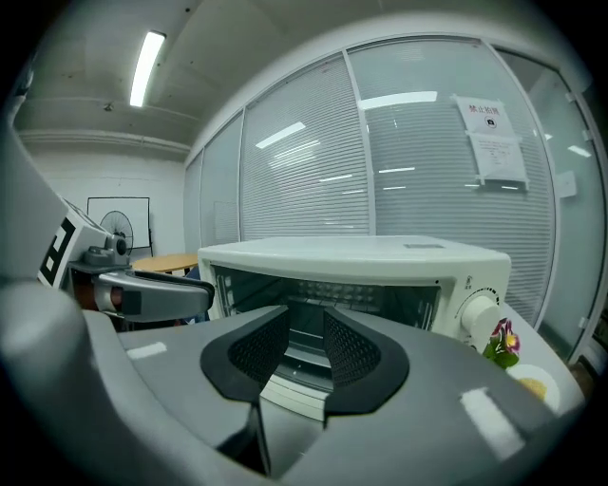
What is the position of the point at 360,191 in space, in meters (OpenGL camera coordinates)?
(0.267, 0.232, -0.653)

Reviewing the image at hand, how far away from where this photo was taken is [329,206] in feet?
2.46

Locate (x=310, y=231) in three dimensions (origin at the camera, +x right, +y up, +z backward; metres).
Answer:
(0.027, 0.046, -0.824)

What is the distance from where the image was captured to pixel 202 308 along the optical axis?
0.345 feet

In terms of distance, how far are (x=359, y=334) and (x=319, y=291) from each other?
0.35 metres

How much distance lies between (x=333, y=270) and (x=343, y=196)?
648mm

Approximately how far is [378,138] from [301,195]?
51.7 centimetres

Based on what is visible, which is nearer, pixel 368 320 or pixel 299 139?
pixel 368 320

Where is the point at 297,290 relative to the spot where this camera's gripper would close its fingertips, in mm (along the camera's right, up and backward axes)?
(-17, -108, -324)

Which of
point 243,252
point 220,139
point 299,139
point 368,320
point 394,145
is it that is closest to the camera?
point 368,320

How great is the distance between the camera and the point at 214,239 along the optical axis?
1.54 meters

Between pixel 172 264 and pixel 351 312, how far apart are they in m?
1.62

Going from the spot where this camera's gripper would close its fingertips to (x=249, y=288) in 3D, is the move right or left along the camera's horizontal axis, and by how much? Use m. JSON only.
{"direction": "left", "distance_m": 0.117}

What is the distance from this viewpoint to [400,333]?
0.06 m

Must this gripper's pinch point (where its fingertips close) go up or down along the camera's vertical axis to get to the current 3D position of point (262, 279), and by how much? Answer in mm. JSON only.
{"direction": "down", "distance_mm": 48}

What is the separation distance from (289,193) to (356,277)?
0.84m

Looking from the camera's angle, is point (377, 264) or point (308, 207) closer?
point (377, 264)

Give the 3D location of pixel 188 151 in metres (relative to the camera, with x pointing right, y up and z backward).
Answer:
(-2.315, 1.741, -2.114)

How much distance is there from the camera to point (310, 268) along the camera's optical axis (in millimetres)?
133

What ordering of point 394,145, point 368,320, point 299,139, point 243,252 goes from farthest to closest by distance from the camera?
point 299,139 → point 394,145 → point 243,252 → point 368,320

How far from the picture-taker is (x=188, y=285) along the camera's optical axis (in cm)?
10.6

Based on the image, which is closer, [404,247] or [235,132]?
[404,247]

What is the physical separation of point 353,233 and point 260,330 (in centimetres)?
67.5

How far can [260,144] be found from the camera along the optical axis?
1005 mm

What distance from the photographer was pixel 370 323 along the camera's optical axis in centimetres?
7.5

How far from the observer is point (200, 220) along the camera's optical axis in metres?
1.75

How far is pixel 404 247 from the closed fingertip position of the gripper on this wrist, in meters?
0.14
